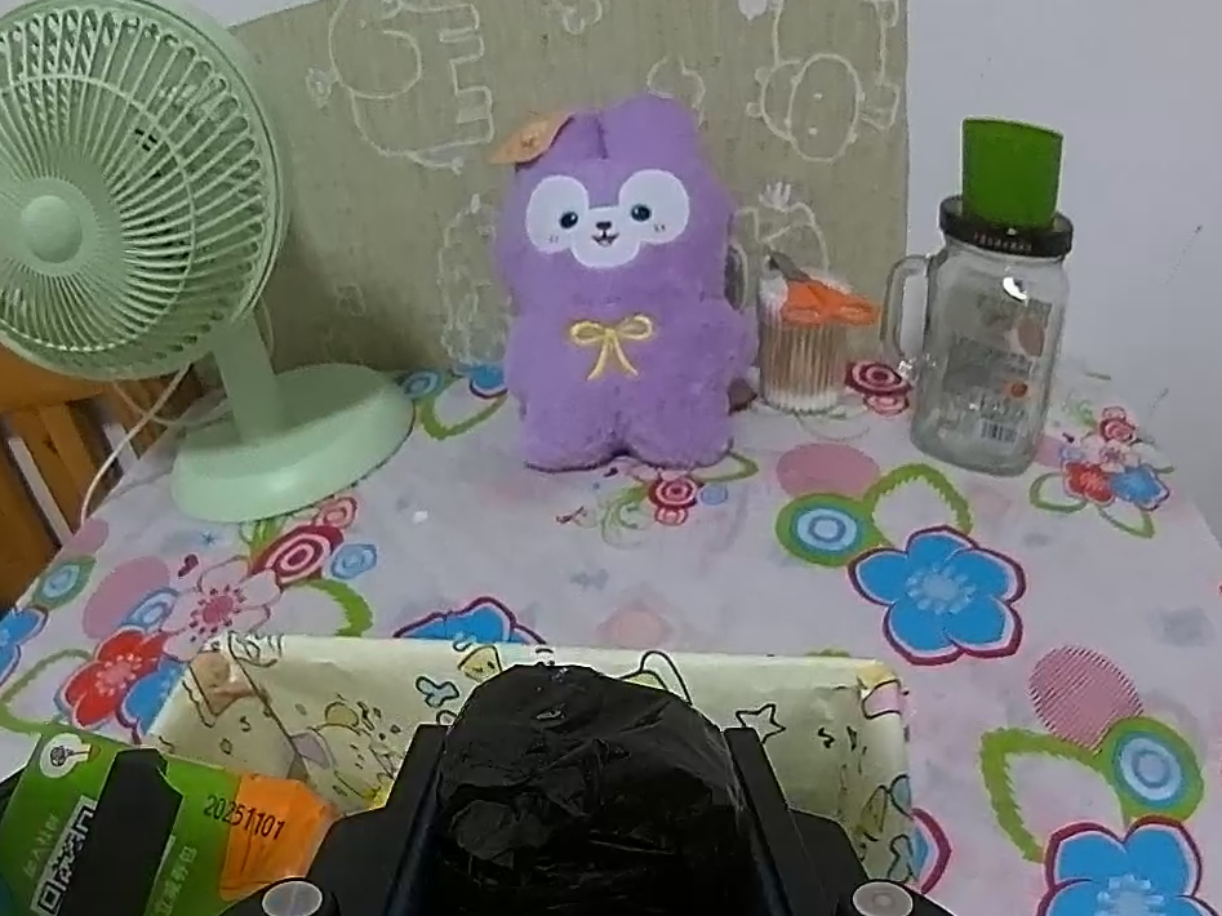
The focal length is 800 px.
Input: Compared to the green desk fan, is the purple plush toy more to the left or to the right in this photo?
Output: Right.
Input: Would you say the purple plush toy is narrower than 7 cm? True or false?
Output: False.
